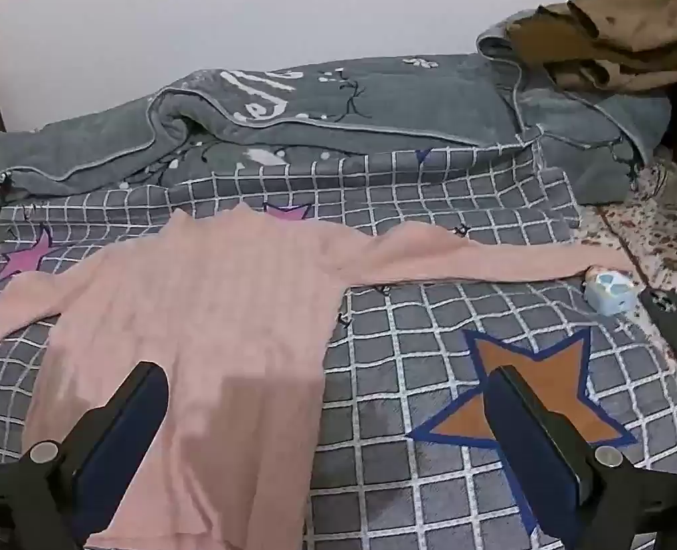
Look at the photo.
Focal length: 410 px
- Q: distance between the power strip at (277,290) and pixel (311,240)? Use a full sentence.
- There isn't a power strip in this view.
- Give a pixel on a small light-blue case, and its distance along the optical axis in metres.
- (609,291), 0.387 m
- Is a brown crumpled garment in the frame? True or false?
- true
